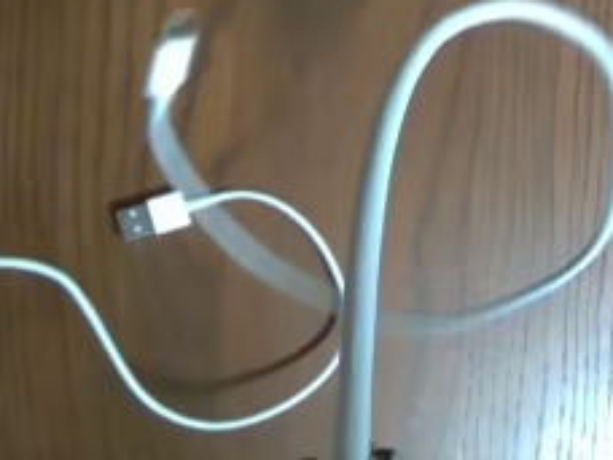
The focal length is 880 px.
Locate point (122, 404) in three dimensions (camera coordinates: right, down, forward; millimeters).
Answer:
(-72, 68, 344)

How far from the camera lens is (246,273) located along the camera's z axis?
0.34 m

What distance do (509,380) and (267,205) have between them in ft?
0.39

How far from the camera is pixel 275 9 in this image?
33.4 centimetres

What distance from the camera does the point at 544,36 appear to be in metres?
0.34

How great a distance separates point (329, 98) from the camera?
0.34 m

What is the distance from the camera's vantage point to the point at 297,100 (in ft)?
1.11

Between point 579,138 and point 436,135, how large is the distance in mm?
57

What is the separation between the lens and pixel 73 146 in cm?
33.5

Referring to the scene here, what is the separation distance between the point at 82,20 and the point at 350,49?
102 millimetres

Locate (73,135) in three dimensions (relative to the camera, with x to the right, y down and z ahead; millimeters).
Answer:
(-88, -36, 335)

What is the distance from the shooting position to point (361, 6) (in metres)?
0.34

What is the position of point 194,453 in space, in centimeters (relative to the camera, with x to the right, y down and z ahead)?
(-4.4, 8.8, 34.6)

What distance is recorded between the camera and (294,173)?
339 mm

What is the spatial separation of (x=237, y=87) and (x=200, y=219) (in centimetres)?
5.3

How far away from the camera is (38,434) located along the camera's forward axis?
0.34m

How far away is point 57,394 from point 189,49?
0.468ft

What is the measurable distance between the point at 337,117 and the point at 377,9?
0.145 feet
